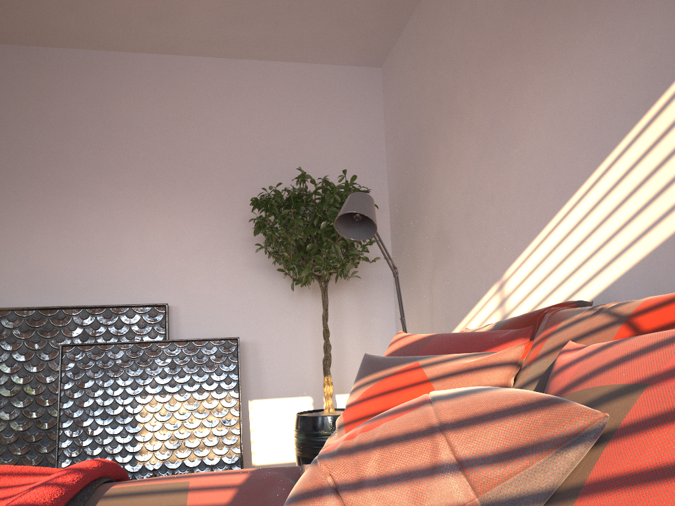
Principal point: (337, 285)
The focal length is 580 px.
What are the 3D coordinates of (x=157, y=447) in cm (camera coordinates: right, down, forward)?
(-103, 93, 336)

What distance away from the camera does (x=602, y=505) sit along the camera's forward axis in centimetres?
75

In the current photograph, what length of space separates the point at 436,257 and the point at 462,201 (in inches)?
17.5

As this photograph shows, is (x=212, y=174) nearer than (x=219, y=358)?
No

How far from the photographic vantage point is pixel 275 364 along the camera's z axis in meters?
3.79

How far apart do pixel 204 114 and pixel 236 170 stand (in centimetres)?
43

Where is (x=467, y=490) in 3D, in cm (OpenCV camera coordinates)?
(20, 31, 89)

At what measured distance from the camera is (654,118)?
5.44 ft

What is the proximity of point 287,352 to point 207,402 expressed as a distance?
0.62 metres

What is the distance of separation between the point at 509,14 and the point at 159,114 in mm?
2346

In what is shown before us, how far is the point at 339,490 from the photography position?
3.13 feet

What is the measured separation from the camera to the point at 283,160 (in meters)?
3.97

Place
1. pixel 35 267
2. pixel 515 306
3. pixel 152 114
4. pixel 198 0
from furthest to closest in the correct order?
pixel 152 114, pixel 35 267, pixel 198 0, pixel 515 306

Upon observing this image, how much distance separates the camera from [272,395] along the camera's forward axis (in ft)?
12.3

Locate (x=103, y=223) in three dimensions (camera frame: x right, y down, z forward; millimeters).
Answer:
(-1473, -390, 3669)

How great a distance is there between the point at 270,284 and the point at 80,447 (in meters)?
1.47

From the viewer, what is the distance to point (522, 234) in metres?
2.37

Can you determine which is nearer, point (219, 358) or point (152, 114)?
point (219, 358)

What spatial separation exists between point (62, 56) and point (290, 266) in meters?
2.05

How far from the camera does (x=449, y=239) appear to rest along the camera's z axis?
308cm

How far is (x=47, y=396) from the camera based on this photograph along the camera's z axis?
338cm

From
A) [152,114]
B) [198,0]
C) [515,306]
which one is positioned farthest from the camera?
[152,114]

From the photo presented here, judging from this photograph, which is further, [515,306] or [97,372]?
[97,372]
